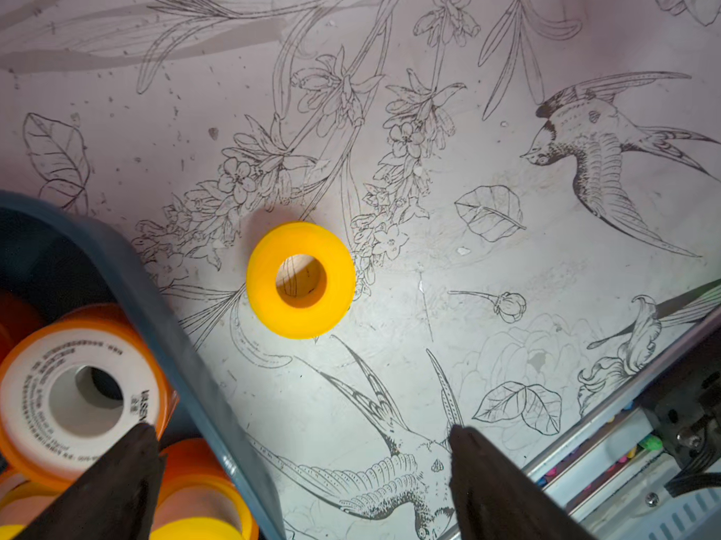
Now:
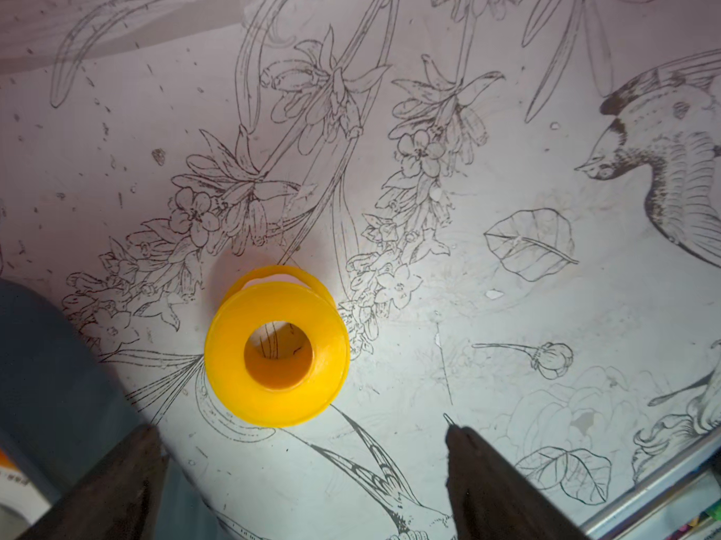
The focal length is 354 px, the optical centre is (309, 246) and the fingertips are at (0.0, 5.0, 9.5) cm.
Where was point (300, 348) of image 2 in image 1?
[313, 288]
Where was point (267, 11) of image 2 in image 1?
[297, 33]
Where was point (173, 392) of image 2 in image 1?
[212, 322]
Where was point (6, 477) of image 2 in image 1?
[106, 348]
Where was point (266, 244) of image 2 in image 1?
[290, 203]
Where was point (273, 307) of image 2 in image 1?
[301, 243]
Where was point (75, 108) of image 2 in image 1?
[154, 95]
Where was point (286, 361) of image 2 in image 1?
[303, 297]
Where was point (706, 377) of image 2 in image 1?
[630, 326]
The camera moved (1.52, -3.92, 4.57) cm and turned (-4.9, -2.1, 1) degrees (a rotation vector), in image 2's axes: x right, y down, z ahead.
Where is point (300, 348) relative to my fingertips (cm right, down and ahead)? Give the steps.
In image 1: (313, 288)
Lens distortion: small
With the camera's turn undone = (313, 288) rotated by (4.9, 2.1, -1) degrees = (326, 257)
Shift in y = 257 - 348 = -91 px
Pixels from centre = 257 - 246 = 11 px
Depth = (focal length * move down - pixels from centre * move ahead) / shift = (354 * (-3.92) - 11 * 4.57) / (-91) = (-1387.68 - 50.27) / (-91) = -1437.95 / (-91) = 15.8 cm
Right of the camera ~ -0.4 cm
Down from the camera ~ 4.3 cm
From the fingertips = (right, down, depth) - fingertips = (-0.4, 4.3, 15.8) - (0.0, 5.0, 9.5) = (-0.4, -0.7, 6.3) cm
Between the fingers? no
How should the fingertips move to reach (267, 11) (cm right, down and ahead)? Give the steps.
In image 1: (297, 33)
Lens distortion: small
With the camera's turn undone = (297, 33) rotated by (4.9, 2.1, -1) degrees = (305, -10)
Shift in x = 305 - 267 = 38 px
Pixels from centre = 305 - 309 = -4 px
Depth = (focal length * move right - pixels from centre * move ahead) / shift = (354 * 1.52 - (-4) * 4.57) / 38 = (538.08 - (-18.28)) / 38 = 556.36 / 38 = 14.6 cm
Right of the camera ~ -1.7 cm
Down from the camera ~ -9.1 cm
From the fingertips = (right, down, depth) - fingertips = (-1.7, -9.1, 14.6) - (0.0, 5.0, 9.5) = (-1.7, -14.1, 5.1) cm
Between the fingers? no
